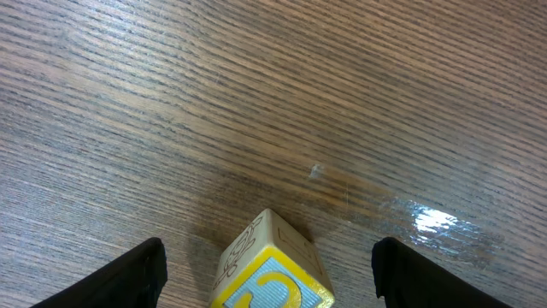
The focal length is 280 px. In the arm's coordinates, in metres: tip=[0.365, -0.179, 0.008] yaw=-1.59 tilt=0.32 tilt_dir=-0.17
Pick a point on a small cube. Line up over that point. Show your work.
Small cube: pixel (256, 256)
Spot straight below the gripper: (271, 253)
Offset right in the picture ~ -0.005 m
Offset up in the picture ~ 0.005 m
Picture right, in the arm's axes = (cos(yaw), sin(yaw)) = (cos(-1.59), sin(-1.59)) = (-0.019, -1.000)
Picture up, in the arm's axes = (-sin(yaw), cos(yaw)) = (1.000, -0.019)
Move = offset right * picture right + offset up * picture up = -0.005 * (-0.019, -1.000) + 0.005 * (1.000, -0.019) = (0.005, 0.005) m
New position = tip + move = (0.365, -0.179) + (0.005, 0.005) = (0.370, -0.174) m
Distance to move = sqrt(0.005**2 + 0.005**2) = 0.007 m
Lined up to begin with (within 0.02 m)? 0.007 < 0.02, so yes
